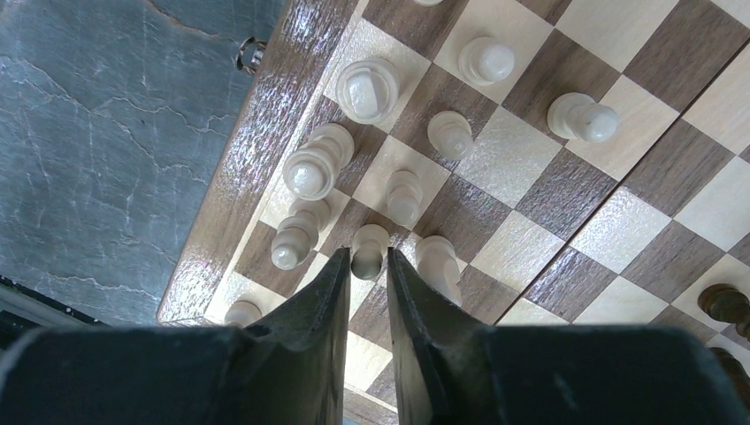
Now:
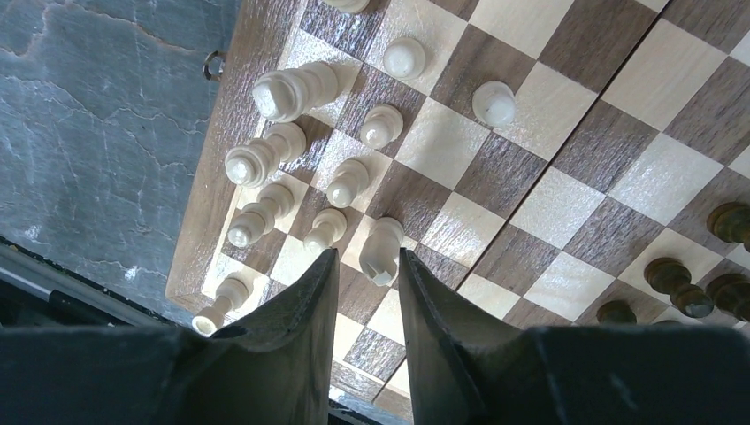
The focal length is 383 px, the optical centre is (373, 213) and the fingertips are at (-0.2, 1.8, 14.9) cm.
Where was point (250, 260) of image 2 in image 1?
[269, 281]
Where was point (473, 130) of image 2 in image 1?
[544, 144]
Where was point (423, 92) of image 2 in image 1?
[494, 100]
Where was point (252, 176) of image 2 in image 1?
[321, 185]
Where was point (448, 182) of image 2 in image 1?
[510, 200]
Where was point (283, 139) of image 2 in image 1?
[336, 143]
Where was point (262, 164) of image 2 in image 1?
[331, 172]
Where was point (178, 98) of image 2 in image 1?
[190, 90]
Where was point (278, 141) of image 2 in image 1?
[333, 145]
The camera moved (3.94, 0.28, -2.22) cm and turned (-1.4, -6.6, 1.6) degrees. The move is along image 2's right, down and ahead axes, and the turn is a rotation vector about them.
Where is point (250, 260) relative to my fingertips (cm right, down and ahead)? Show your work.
In image 1: (269, 281)
Lens distortion: small
Without the rotation = (269, 281) rotated by (1.4, 6.6, -1.6) degrees = (317, 272)
Parallax in x = 317 − 250 = 67 px
Pixels from centre = 317 − 373 = -56 px
Depth = (focal length × move right − pixels from centre × move ahead) / parallax = (383 × 3.94 − (-56) × (-2.22)) / 67 = (1509.02 − 124.32) / 67 = 1384.7 / 67 = 20.7 cm
Right of the camera = (x − centre x) × depth / focal length = (250 − 373) × 20.7 / 383 = -6.6 cm
Down from the camera = (y − centre y) × depth / focal length = (260 − 213) × 20.7 / 383 = 2.5 cm
Offset = (right, down, depth) − fingertips = (-6.6, 2.5, 20.7) − (-0.2, 1.8, 14.9) = (-6.4, 0.7, 5.8) cm
If I closed now, would that point be between the fingertips? no
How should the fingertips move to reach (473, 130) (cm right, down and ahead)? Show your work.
In image 1: (544, 144)
Lens distortion: small
Without the rotation = (544, 144) rotated by (1.4, 6.6, -1.6) degrees = (599, 124)
Parallax in x = 599 − 473 = 126 px
Pixels from centre = 599 − 373 = 226 px
Depth = (focal length × move right − pixels from centre × move ahead) / parallax = (383 × 3.94 − 226 × (-2.22)) / 126 = (1509.02 − (-501.72)) / 126 = 2010.74 / 126 = 16.0 cm
Right of the camera = (x − centre x) × depth / focal length = (473 − 373) × 16.0 / 383 = 4.2 cm
Down from the camera = (y − centre y) × depth / focal length = (130 − 213) × 16.0 / 383 = -3.5 cm
Offset = (right, down, depth) − fingertips = (4.2, -3.5, 16.0) − (-0.2, 1.8, 14.9) = (4.4, -5.3, 1.1) cm
If I closed now, would that point be between the fingertips? no
